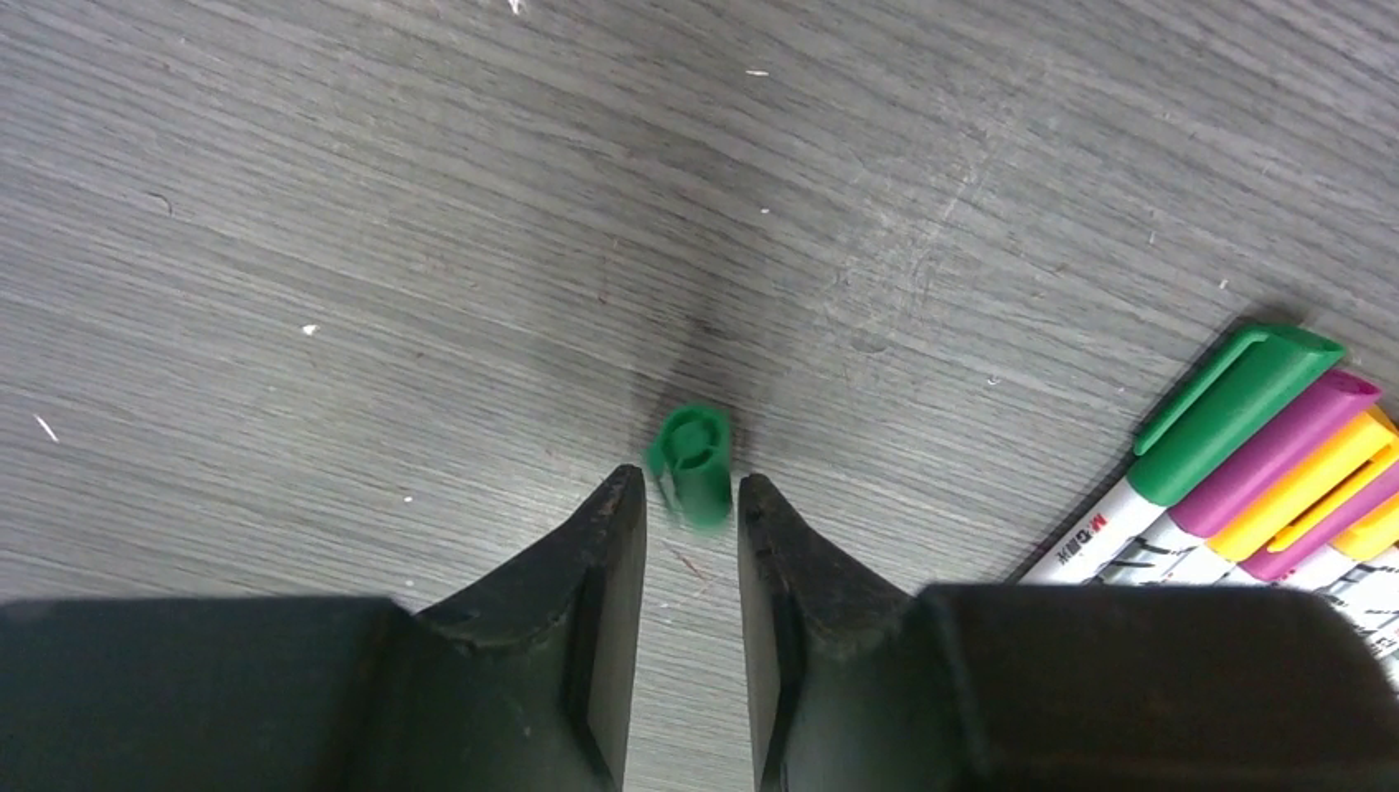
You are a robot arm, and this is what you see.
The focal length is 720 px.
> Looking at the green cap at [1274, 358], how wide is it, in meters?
0.015 m.
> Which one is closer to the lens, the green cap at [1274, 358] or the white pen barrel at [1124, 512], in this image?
The green cap.
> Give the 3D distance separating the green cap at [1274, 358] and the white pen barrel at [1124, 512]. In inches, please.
1.6 in.
